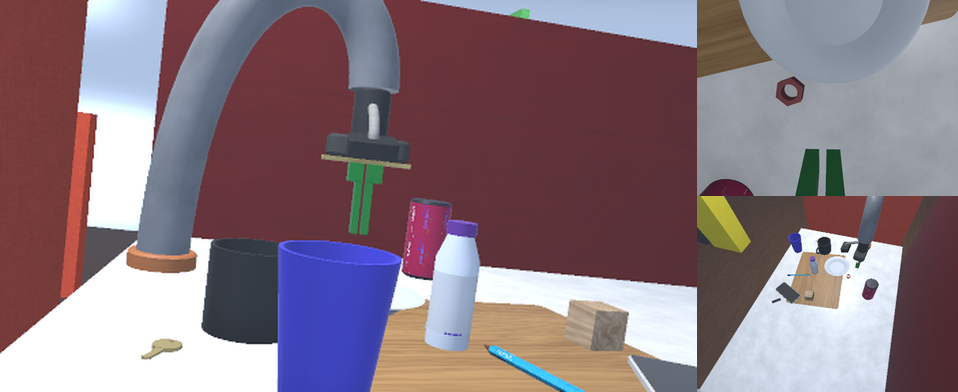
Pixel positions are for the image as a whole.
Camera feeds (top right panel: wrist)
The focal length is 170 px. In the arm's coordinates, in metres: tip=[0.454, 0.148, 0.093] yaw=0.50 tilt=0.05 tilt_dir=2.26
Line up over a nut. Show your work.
Nut: pixel (786, 97)
Going straight down, the gripper lands at: (825, 122)
Offset right in the image ≈ -0.041 m
Offset up in the image ≈ 0.031 m
Image right, in the arm's axes = (cos(yaw), sin(yaw)) = (cos(0.50), sin(0.50)) = (0.878, 0.479)
Image up, in the arm's axes = (-sin(yaw), cos(yaw)) = (-0.479, 0.878)
Move = offset right × image right + offset up × image up = -0.041 × (0.878, 0.479) + 0.031 × (-0.479, 0.878) = (-0.051, 0.008) m
New position = tip + move = (0.454, 0.148) + (-0.051, 0.008) = (0.403, 0.156) m
Length of the move = √((-0.051)² + 0.008²) = 0.052 m
Lined up already (within 0.02 m)? 0.052 ≥ 0.02, so no
